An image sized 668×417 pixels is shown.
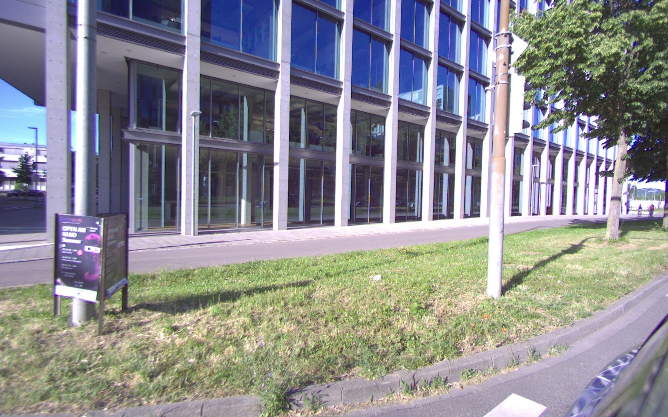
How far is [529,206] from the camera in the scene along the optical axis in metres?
31.9

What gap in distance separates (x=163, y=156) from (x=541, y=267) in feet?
46.3

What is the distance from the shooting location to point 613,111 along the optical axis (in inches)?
533

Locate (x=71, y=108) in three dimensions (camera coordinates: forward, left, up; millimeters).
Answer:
(11557, 8627, 3101)

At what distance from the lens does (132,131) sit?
13.8 metres

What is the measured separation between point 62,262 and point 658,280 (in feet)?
30.2

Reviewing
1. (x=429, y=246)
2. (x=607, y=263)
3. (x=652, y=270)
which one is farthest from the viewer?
(x=429, y=246)

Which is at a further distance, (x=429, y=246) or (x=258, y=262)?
(x=429, y=246)

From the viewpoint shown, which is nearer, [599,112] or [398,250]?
[398,250]

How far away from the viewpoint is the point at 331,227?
55.7ft

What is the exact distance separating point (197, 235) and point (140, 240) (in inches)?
79.8

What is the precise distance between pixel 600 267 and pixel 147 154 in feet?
50.4

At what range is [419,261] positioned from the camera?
318 inches

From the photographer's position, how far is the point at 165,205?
16.3 m

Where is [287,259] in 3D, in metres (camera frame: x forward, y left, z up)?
(8.98, 1.09, -1.38)

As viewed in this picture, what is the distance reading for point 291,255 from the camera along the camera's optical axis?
9541 mm

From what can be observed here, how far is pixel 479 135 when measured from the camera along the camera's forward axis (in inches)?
1147

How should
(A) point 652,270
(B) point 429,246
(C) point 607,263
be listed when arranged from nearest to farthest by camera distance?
(A) point 652,270
(C) point 607,263
(B) point 429,246

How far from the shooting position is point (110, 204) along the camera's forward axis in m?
21.7

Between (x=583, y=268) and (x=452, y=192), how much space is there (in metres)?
24.1

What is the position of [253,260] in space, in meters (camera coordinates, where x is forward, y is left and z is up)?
(8.65, 1.92, -1.35)

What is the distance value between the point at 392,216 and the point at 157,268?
1507 cm

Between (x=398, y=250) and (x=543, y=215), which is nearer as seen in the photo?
(x=398, y=250)
